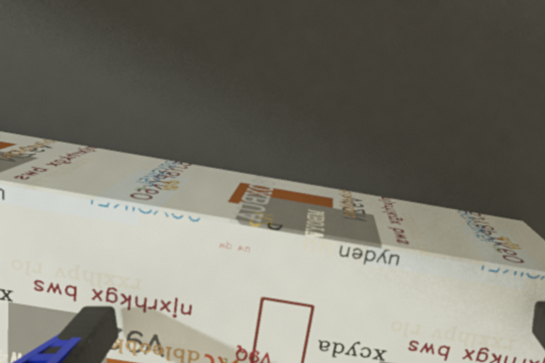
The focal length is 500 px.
The forward distance from the fingertips along the approach axis to the surface at (177, 286) is 0.6 centimetres.
Centering the tool tip on the surface at (456, 14) calls for a sideways translation of 4.1 centimetres to the right.
To bring the jaws onto the surface at (456, 14) vertically in the wrist view, the gripper should travel 7.5 centimetres up.
In the tool frame, the surface at (177, 286)'s up/down displacement from the approach line is 0.6 centimetres up.
In the pointing direction, the distance still to close between the jaws and the surface at (456, 14) is 5.2 centimetres.
Measured against the claw, the surface at (177, 286) lies left.
